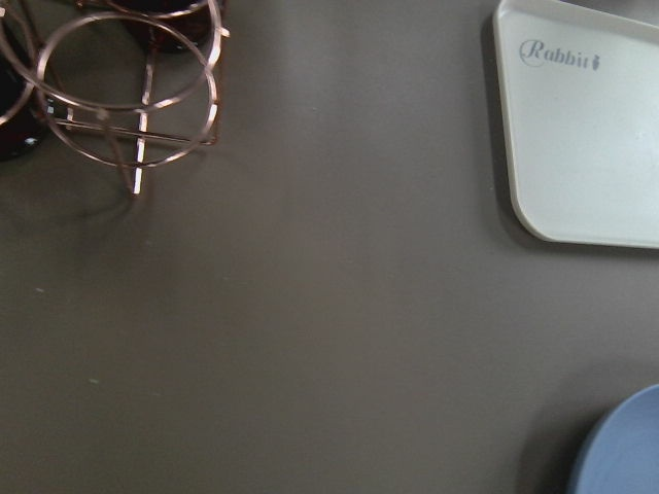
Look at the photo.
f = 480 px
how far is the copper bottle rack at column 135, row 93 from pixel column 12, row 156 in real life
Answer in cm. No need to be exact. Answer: 9 centimetres
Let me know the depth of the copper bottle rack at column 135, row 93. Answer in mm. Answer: 329 millimetres
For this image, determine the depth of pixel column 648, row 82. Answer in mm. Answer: 448 millimetres
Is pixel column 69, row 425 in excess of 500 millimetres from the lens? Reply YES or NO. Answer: NO
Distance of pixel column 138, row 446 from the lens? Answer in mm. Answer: 285 millimetres
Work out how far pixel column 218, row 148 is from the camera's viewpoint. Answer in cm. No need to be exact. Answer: 33 centimetres
